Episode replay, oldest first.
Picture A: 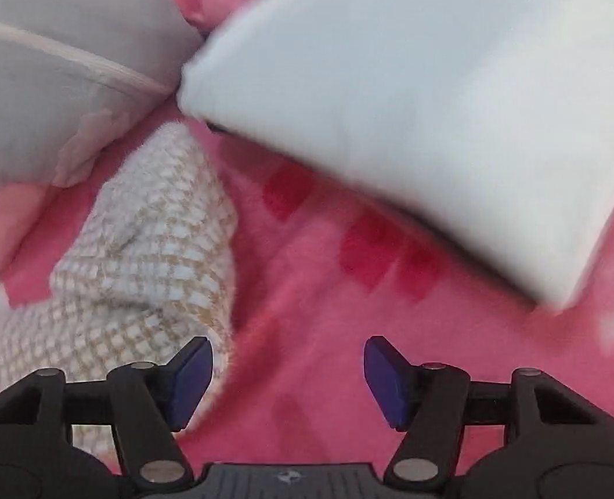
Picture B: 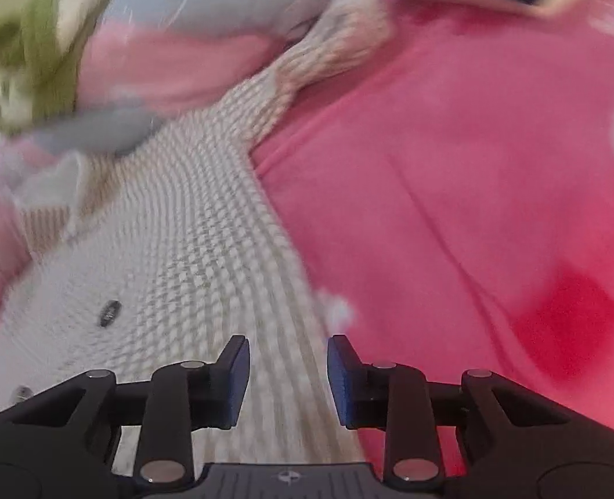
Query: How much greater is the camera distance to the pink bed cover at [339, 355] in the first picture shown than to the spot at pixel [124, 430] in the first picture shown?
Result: Roughly 10.8 centimetres.
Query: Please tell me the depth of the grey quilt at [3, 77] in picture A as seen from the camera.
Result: 25.3 centimetres or so.
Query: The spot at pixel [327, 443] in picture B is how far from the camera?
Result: Somewhere near 14.8 centimetres.
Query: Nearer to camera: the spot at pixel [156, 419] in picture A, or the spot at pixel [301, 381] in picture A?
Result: The spot at pixel [156, 419] in picture A is nearer.
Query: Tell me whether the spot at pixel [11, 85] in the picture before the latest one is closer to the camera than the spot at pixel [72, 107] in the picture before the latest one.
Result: yes
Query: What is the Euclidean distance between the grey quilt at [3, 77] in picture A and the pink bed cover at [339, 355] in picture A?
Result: Around 31.3 centimetres.
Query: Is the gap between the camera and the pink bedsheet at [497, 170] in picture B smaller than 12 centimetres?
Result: no
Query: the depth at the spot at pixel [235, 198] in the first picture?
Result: Around 25.6 centimetres.
